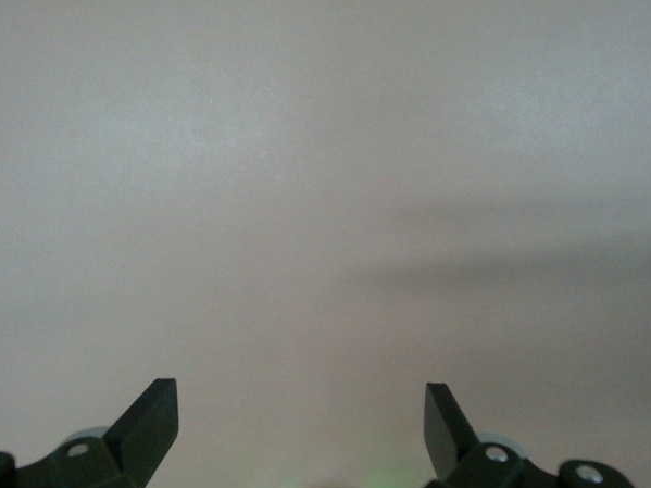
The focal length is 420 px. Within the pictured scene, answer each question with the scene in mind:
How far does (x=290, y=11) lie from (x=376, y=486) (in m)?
0.737

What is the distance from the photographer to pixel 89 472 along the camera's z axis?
0.316 feet

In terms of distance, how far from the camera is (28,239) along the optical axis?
61.5 centimetres

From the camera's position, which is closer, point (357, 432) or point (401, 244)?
point (401, 244)

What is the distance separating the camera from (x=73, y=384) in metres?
0.656

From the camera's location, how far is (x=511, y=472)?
0.319ft

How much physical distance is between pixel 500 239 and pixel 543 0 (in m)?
0.327

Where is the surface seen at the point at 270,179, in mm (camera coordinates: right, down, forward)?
(-79, -91, 600)

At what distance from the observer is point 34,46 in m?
0.567

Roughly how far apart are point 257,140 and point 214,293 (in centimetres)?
23.4

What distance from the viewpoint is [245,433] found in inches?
26.48

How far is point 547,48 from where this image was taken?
57.0 cm

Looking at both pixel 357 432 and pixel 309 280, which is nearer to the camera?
pixel 309 280

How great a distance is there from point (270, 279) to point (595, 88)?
53.3 cm

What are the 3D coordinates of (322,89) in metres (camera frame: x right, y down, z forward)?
(-0.004, -0.212, 0.579)

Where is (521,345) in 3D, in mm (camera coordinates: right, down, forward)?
(304, 157, 648)

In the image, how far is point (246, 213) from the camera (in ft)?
1.998

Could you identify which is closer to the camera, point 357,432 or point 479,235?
point 479,235

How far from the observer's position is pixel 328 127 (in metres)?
0.588

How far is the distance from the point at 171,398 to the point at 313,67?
1.708ft

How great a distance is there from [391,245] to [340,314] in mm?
130
